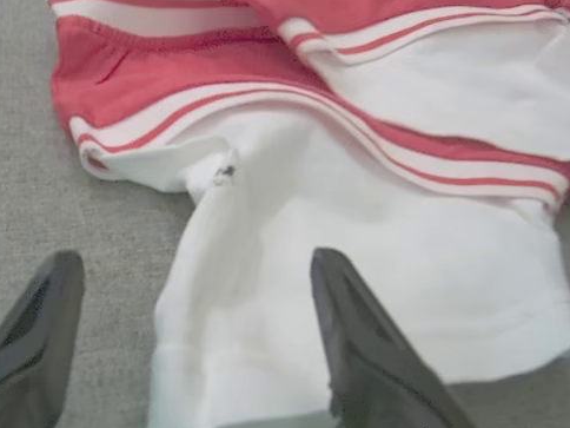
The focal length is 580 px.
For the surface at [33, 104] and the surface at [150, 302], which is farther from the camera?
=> surface at [33, 104]
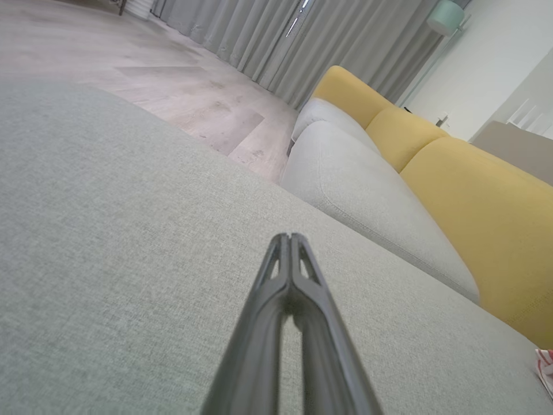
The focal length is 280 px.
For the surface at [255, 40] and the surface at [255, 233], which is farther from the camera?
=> surface at [255, 40]
